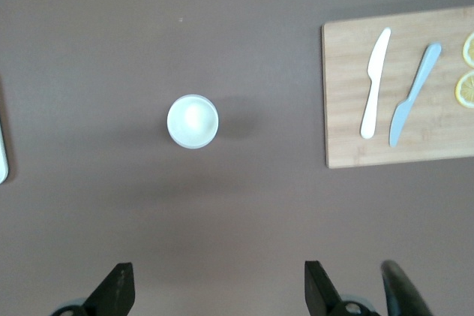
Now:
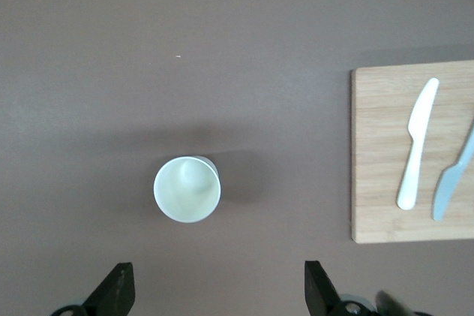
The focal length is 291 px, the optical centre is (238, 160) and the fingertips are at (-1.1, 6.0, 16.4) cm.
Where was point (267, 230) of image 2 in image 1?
[257, 160]
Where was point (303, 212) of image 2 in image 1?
[286, 144]
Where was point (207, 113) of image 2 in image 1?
[206, 66]
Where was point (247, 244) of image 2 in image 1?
[241, 172]
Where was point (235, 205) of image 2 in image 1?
[230, 140]
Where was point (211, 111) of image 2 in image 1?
[210, 65]
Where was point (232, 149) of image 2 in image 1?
[228, 95]
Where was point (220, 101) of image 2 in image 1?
[216, 56]
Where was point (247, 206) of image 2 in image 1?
[241, 140]
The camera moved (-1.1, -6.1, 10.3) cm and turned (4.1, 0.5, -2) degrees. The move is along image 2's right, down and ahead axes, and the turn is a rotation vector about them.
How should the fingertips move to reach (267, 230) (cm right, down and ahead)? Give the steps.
In image 1: (257, 160)
Lens distortion: small
With the camera's turn undone = (257, 160) rotated by (-4.1, -0.5, 2) degrees = (254, 181)
Parallax in y = 181 − 230 = -49 px
Pixels from centre = 181 − 160 = 21 px
Depth = (focal length × move down − pixels from centre × move ahead) ÷ parallax = (291 × (-6.1) − 21 × 10.3) ÷ (-49) = (-1775.1 − 216.3) ÷ (-49) = -1991.4 ÷ (-49) = 40.6 cm
Right of the camera = (x − centre x) × depth ÷ focal length = (267 − 238) × 40.6 ÷ 291 = 4.0 cm
Down from the camera = (y − centre y) × depth ÷ focal length = (230 − 160) × 40.6 ÷ 291 = 9.8 cm
From the fingertips = (right, down, depth) − fingertips = (4.0, 9.8, 40.6) − (-1.1, 6.0, 16.4) = (5.1, 3.8, 24.2) cm
Between the fingers? no
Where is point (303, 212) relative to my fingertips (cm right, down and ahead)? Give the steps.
In image 1: (286, 144)
Lens distortion: small
With the camera's turn undone = (286, 144) rotated by (-4.1, -0.5, 2) degrees = (284, 166)
Parallax in y = 166 − 212 = -46 px
Pixels from centre = 166 − 160 = 6 px
Depth = (focal length × move down − pixels from centre × move ahead) ÷ parallax = (291 × (-6.1) − 6 × 10.3) ÷ (-46) = (-1775.1 − 61.8) ÷ (-46) = -1836.9 ÷ (-46) = 39.9 cm
Right of the camera = (x − centre x) × depth ÷ focal length = (303 − 238) × 39.9 ÷ 291 = 8.9 cm
Down from the camera = (y − centre y) × depth ÷ focal length = (212 − 160) × 39.9 ÷ 291 = 7.1 cm
From the fingertips = (right, down, depth) − fingertips = (8.9, 7.1, 39.9) − (-1.1, 6.0, 16.4) = (10.0, 1.1, 23.5) cm
Between the fingers? no
